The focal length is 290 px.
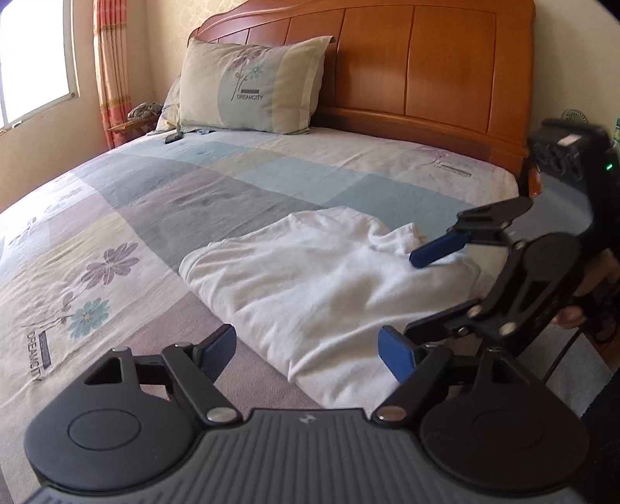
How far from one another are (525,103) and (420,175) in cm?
40.2

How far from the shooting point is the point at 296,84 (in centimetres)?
76.6

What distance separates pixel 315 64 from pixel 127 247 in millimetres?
745

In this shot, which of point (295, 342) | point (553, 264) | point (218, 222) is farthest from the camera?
point (218, 222)

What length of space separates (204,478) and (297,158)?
68.0 cm

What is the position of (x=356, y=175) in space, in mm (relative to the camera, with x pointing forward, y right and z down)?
(551, 99, -171)

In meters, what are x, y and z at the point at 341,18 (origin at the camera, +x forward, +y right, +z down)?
(0.723, 0.121, -0.831)

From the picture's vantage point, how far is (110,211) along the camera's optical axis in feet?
1.661

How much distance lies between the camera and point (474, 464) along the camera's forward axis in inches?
1.57

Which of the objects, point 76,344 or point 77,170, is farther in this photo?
point 77,170

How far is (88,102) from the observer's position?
59.95 inches

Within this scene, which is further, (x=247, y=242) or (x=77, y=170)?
(x=77, y=170)

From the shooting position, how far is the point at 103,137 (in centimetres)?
176.1

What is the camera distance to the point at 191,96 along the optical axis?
0.934 m

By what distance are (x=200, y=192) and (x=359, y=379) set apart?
47.4cm

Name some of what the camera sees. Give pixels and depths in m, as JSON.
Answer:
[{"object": "headboard", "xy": [426, 74], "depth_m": 0.645}, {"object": "bed", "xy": [163, 217], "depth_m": 0.460}]

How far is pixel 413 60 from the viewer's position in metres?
0.649

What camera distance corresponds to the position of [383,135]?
0.821m
